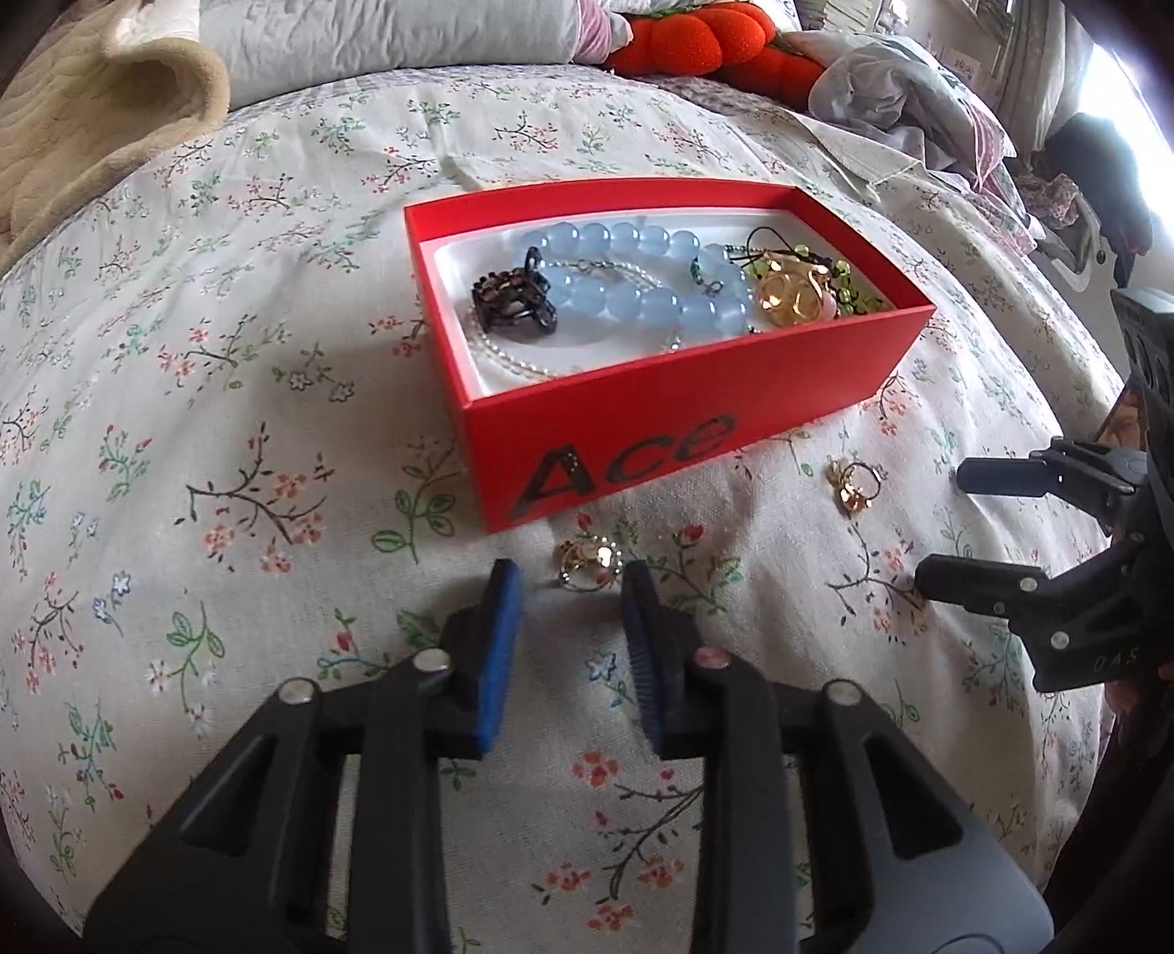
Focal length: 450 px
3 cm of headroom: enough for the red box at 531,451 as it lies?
no
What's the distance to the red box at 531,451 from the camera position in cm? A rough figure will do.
10
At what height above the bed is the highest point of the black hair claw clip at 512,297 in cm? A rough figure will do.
5
